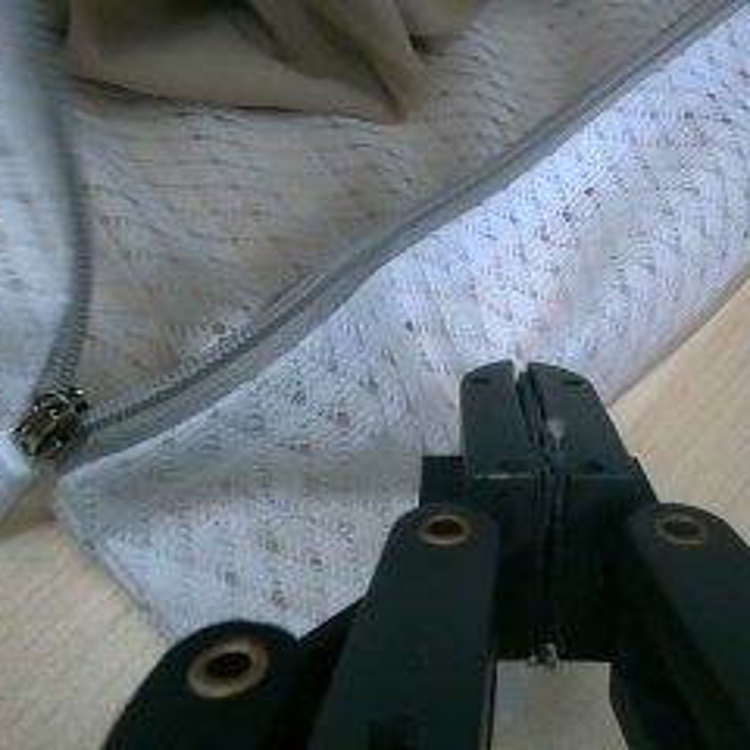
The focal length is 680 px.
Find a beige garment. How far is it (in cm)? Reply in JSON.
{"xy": [307, 54], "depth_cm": 14.4}
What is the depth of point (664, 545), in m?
0.065
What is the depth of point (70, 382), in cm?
9.5
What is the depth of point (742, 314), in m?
0.135
